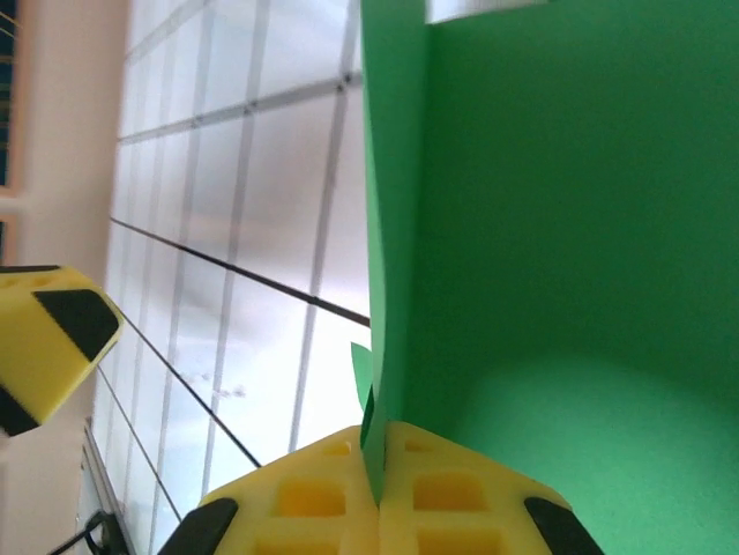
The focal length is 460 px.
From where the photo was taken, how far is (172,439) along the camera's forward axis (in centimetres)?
36.6

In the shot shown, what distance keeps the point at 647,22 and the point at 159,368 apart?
16.10 inches

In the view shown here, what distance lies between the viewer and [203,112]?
34.2 cm

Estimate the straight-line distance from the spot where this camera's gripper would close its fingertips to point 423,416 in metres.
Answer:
0.064

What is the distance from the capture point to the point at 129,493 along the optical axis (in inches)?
18.36

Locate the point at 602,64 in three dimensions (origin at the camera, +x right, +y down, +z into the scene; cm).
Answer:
(5.9, -5.6, 11.5)

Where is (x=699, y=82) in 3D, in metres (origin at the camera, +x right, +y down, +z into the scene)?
(0.072, -0.044, 0.099)

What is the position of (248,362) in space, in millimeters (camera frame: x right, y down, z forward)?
(-70, 46, 265)

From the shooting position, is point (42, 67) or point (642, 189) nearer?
point (642, 189)

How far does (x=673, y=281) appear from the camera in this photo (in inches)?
3.97

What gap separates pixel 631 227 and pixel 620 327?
0.024 metres

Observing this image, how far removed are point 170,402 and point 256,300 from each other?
0.573 ft

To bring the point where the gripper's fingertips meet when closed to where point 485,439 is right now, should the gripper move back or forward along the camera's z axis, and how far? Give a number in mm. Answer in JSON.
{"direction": "forward", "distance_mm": 42}

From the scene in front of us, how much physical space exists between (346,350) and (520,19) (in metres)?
0.134

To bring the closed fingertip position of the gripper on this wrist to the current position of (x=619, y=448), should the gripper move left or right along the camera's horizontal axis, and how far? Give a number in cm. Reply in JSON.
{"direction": "right", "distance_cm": 5.8}

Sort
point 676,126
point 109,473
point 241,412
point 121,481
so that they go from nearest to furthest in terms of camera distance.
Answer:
point 676,126
point 241,412
point 121,481
point 109,473

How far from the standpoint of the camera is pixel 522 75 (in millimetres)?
132

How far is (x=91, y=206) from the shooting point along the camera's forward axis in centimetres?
61.2

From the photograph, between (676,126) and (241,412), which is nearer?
(676,126)

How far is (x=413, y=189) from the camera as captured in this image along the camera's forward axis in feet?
0.500

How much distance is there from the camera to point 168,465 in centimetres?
37.3

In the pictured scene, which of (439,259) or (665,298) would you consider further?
(439,259)

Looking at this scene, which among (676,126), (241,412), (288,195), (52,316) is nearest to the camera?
(676,126)

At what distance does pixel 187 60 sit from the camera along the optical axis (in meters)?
0.380

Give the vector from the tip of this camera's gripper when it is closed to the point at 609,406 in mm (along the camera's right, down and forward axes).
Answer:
(56, -4, 17)

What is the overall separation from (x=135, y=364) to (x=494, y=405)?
0.438 metres

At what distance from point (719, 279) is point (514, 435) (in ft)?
0.211
